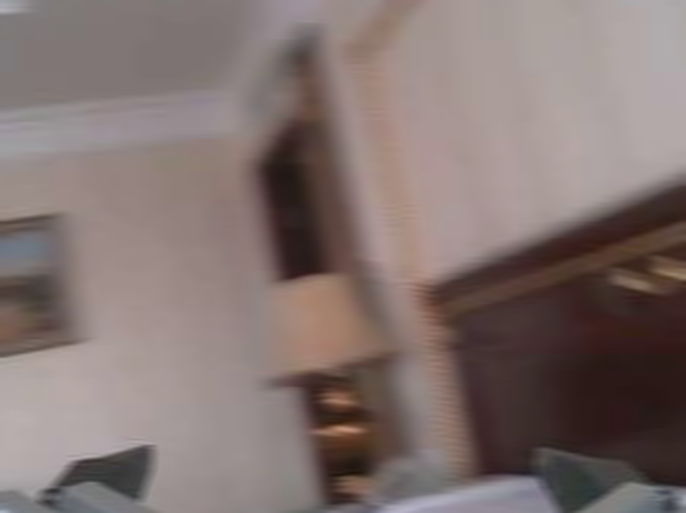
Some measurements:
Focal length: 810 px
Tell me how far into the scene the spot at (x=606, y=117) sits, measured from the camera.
5.0 feet
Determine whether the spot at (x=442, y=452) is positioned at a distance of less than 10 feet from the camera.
Yes
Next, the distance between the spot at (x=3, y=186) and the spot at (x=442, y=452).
7.5 feet
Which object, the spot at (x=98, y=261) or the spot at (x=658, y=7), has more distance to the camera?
The spot at (x=98, y=261)
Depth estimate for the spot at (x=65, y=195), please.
11.8 feet
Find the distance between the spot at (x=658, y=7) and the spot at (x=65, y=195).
9.3 feet
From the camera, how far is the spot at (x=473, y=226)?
6.7 feet
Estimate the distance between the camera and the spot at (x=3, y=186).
11.5 feet
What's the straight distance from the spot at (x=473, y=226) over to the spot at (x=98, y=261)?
6.9 feet
